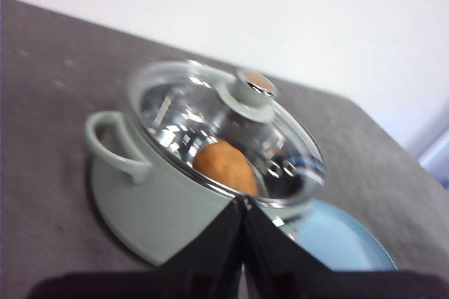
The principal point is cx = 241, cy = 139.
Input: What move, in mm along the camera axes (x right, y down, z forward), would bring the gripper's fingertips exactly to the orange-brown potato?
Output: (-19, 4, 237)
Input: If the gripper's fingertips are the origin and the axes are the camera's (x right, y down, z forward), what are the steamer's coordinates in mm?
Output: (-47, 3, 139)
